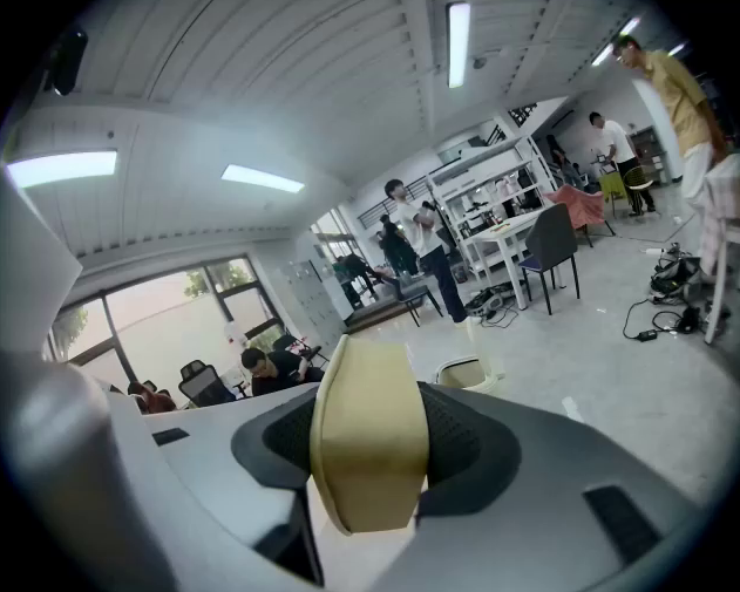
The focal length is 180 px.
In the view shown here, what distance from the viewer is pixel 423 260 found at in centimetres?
174.3

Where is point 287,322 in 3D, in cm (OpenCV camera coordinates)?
(-162.7, 53.3, 331.6)

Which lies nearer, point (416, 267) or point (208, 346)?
point (208, 346)

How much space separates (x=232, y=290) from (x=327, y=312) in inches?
73.96

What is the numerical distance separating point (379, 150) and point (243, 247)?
124.83 inches

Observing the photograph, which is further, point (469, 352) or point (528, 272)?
point (528, 272)

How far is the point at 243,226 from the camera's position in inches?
113.34

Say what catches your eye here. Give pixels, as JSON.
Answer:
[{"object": "container", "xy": [366, 434]}]

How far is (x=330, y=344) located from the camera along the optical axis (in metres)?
3.28

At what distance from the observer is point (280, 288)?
122.74 inches

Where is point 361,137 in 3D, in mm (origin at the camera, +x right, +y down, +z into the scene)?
(-131, -2477, 2242)

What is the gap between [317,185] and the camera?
9.320ft

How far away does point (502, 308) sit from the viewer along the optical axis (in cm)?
153.1

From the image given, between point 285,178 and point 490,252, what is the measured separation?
145.90 inches

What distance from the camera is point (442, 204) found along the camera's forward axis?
2491mm

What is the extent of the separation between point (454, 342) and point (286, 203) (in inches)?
137.23

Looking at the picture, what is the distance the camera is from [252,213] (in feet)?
8.76

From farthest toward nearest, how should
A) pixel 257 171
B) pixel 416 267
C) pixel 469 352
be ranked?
pixel 416 267
pixel 257 171
pixel 469 352
